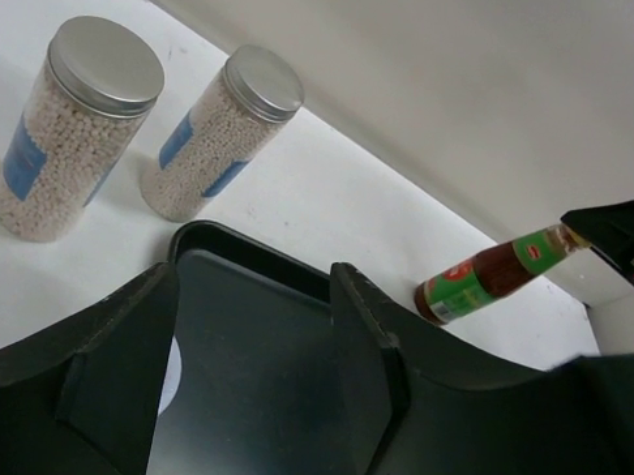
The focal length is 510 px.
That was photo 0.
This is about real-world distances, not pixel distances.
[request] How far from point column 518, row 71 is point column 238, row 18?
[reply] approx. 340 mm
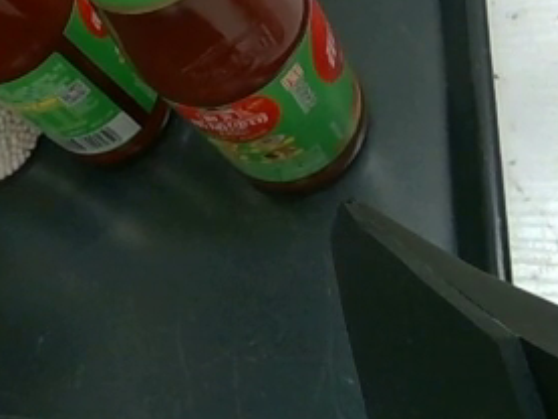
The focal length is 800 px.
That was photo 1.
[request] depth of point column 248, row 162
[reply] approx. 258 mm
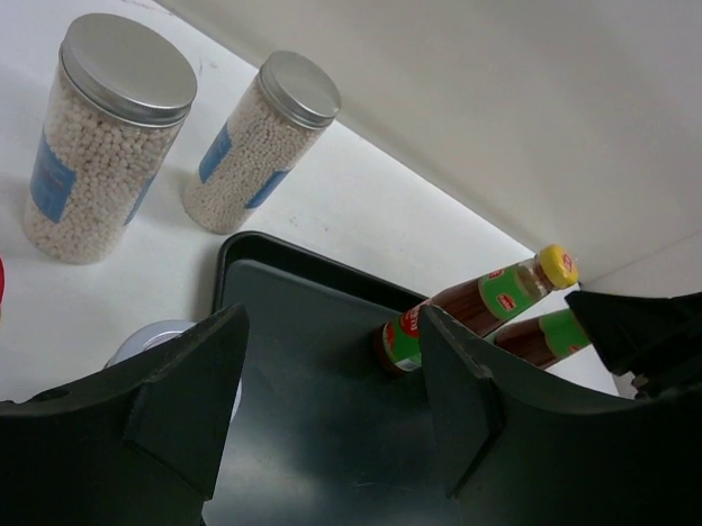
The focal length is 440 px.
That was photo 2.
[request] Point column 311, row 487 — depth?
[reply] approx. 316 mm
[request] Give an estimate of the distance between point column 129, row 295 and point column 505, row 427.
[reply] approx. 291 mm
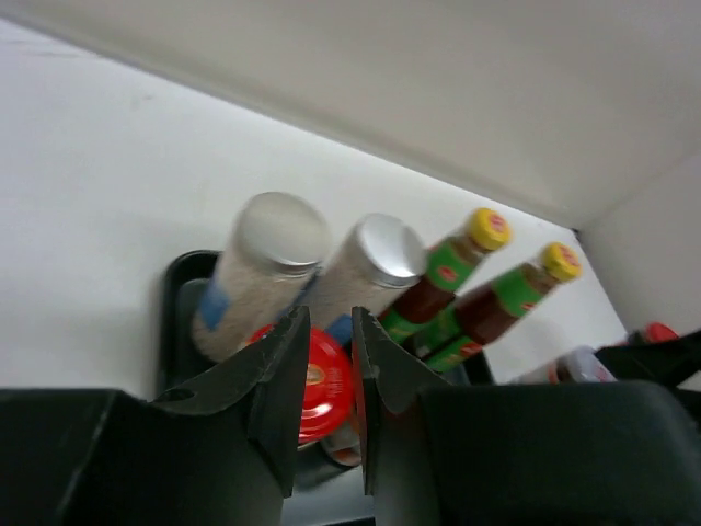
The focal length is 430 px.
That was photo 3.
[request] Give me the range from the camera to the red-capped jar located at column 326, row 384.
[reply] approx. 229 mm
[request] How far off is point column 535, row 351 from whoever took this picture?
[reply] approx. 571 mm
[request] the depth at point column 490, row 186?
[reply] approx. 773 mm
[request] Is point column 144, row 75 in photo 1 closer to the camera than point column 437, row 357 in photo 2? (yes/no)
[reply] no
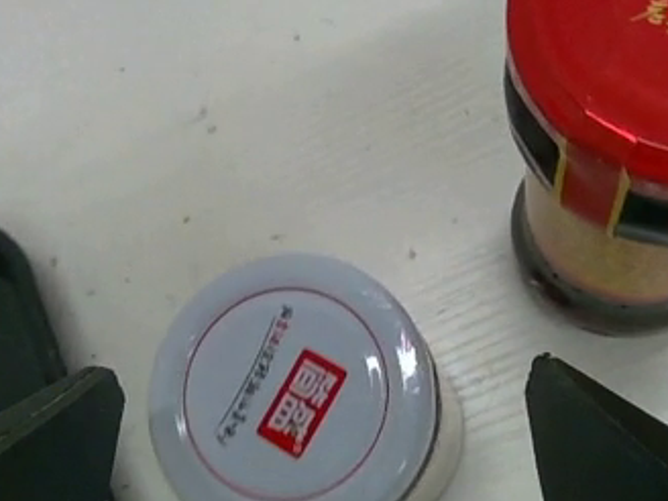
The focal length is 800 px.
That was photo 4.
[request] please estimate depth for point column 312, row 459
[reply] approx. 161 mm
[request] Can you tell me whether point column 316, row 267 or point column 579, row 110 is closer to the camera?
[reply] point column 579, row 110
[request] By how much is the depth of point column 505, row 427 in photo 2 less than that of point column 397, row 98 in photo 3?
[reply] 541 mm
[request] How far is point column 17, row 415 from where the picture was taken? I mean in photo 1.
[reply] approx. 294 mm
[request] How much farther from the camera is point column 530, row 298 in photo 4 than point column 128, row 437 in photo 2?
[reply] 184 mm
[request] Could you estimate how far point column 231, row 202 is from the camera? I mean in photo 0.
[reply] approx. 472 mm
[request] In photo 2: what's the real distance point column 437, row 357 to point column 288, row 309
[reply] approx. 275 mm
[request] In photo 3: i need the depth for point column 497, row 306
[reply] approx. 366 mm
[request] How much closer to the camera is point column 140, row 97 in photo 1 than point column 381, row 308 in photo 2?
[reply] 178 mm
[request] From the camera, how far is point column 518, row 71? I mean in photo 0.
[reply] approx. 622 mm
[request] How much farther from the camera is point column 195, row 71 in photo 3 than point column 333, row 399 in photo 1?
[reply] 288 mm
